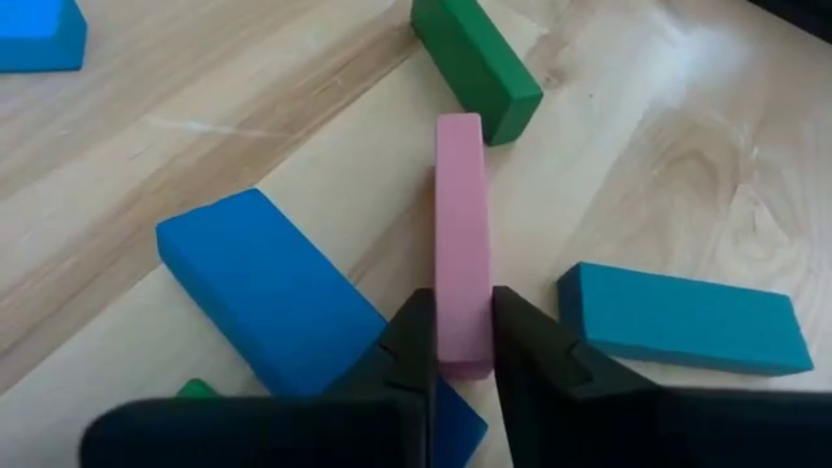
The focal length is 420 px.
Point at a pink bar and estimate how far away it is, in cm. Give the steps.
Pixel: (463, 246)
Edge pixels: (436, 247), (489, 245)
Size in the image = √((489 - 436)² + (247 - 245)²) = 53 px
Actual size ≈ 1.2 cm
Depth = focal length · actual size / size in the image = 420 · 1.2 / 53 = 9.5 cm
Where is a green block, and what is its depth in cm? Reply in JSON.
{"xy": [477, 79], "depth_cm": 12.4}
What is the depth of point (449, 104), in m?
0.133
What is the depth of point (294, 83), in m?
0.126
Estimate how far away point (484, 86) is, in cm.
12.3
